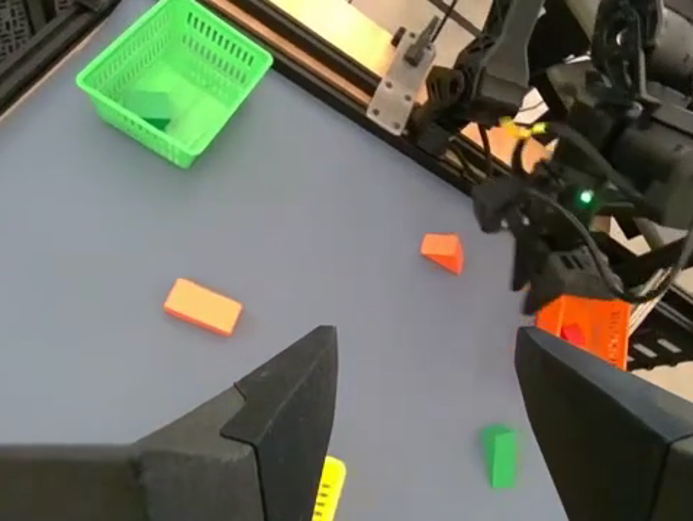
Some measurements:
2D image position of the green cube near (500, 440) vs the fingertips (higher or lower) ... lower
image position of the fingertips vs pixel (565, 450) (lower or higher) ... higher
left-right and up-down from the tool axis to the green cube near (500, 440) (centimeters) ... 11.6 right, 29.6 down
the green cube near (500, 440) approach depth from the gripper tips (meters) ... 0.316
